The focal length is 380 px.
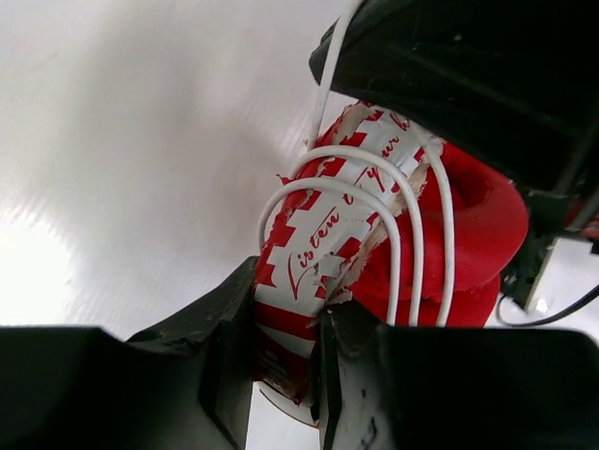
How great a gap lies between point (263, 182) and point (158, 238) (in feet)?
0.25

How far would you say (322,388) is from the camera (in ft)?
0.30

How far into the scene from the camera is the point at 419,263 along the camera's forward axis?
0.406 ft

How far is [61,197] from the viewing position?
20.3 cm

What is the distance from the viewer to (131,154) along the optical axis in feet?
0.71

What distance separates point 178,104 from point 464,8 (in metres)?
0.18

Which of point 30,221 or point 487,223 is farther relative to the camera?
point 30,221

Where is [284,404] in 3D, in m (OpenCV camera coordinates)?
(-0.005, 0.057, 0.120)

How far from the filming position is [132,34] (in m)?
0.21

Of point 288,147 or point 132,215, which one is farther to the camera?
point 288,147

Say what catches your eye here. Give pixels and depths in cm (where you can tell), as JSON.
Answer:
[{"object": "headband", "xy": [323, 243], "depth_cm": 10.9}, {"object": "white cable", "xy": [395, 266]}]

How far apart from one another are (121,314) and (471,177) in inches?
8.04

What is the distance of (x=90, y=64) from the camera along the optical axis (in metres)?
0.20

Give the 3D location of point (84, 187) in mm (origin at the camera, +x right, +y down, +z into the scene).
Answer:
(-117, -21, 207)

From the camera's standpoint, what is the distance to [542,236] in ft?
1.31

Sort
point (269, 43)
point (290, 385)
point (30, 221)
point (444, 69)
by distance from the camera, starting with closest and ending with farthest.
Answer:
point (444, 69), point (290, 385), point (30, 221), point (269, 43)

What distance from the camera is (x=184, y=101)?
0.739 feet

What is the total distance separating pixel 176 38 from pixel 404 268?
0.606ft
